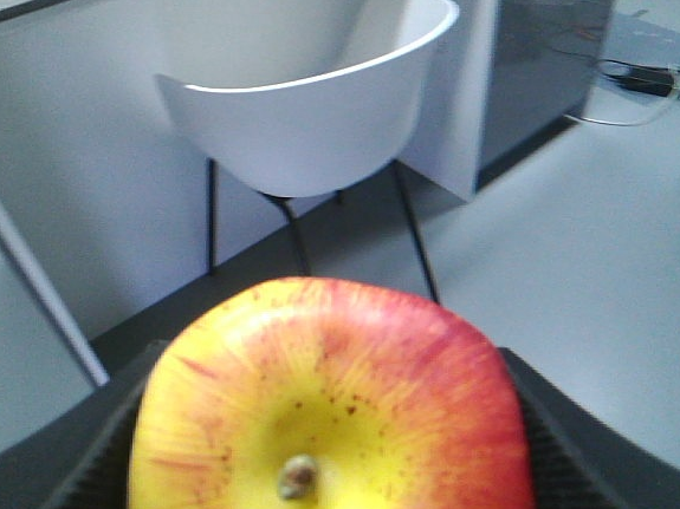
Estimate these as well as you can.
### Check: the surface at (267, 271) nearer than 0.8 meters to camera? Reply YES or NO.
NO

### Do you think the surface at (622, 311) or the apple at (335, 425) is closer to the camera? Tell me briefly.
The apple at (335, 425).

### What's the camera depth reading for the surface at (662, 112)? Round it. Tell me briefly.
Roughly 2.1 meters.

